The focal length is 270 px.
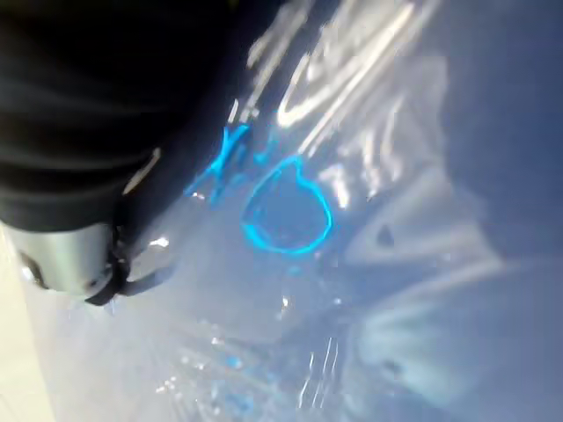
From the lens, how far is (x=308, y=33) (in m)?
0.14

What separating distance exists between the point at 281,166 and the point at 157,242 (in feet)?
0.38

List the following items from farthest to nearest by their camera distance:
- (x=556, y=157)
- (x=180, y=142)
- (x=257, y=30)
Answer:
(x=180, y=142) → (x=257, y=30) → (x=556, y=157)

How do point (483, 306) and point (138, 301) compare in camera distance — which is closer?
point (483, 306)

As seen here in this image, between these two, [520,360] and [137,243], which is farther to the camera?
[137,243]

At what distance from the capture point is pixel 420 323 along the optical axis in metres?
0.16

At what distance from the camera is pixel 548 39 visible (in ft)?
0.37

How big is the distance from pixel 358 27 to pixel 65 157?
17.3 cm

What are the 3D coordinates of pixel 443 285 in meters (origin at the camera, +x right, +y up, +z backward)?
(0.095, -0.036, -0.149)

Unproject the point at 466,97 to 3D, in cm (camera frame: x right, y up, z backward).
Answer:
(9.8, 6.3, -13.5)

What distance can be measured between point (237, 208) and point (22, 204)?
119mm

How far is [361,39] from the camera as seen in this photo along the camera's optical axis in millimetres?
148

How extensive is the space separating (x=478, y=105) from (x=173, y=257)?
0.701 ft

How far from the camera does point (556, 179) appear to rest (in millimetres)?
120

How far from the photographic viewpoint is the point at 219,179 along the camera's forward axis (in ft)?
0.56

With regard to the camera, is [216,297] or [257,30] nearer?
[257,30]

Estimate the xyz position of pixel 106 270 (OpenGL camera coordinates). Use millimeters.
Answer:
(-127, -37, -203)

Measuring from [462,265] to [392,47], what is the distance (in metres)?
0.13

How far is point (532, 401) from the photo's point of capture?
13.0 cm

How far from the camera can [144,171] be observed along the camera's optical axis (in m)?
0.20

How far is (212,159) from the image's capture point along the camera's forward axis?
0.17 meters

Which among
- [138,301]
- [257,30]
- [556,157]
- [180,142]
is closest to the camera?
[556,157]

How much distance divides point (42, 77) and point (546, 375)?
0.848ft
